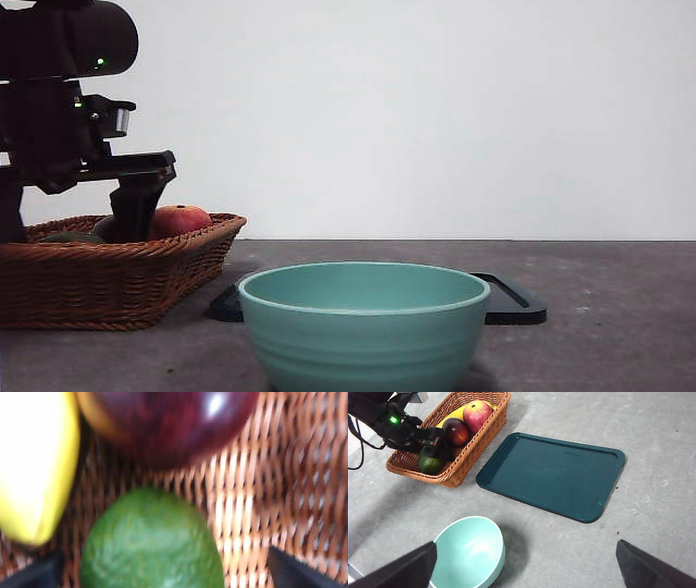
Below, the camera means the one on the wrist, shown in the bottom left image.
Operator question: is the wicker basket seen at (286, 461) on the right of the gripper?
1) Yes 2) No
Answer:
1
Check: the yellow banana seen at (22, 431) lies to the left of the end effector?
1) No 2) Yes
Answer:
2
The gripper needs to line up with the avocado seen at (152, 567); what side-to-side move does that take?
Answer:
0.2 inches left
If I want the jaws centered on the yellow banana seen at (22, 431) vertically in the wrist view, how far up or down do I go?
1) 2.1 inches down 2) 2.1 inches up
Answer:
2
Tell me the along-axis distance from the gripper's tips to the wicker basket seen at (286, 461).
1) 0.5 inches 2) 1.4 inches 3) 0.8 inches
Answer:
2
